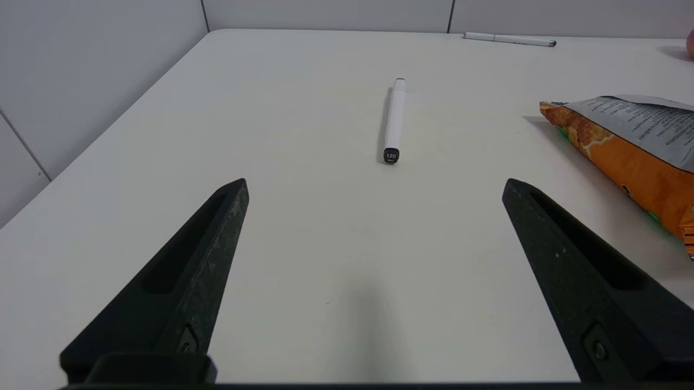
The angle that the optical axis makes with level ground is 42°.
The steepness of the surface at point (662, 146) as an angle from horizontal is 41°.
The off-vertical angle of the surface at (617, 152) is 10°.
